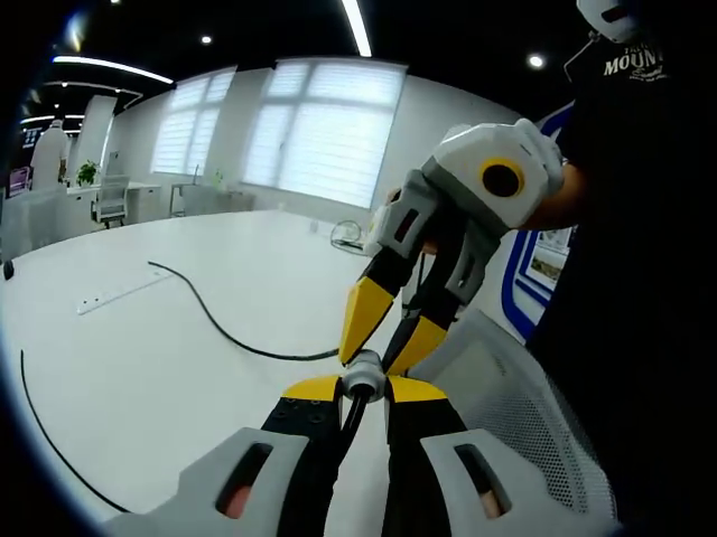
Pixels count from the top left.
Tell me how much more distant the spot at (297, 180) is than the spot at (282, 426).

About 246.1 cm

How much further away from here is the spot at (310, 172) than the spot at (434, 377)?

About 213.2 cm

Estimate the camera's range to the spot at (496, 280).

About 221.4 cm

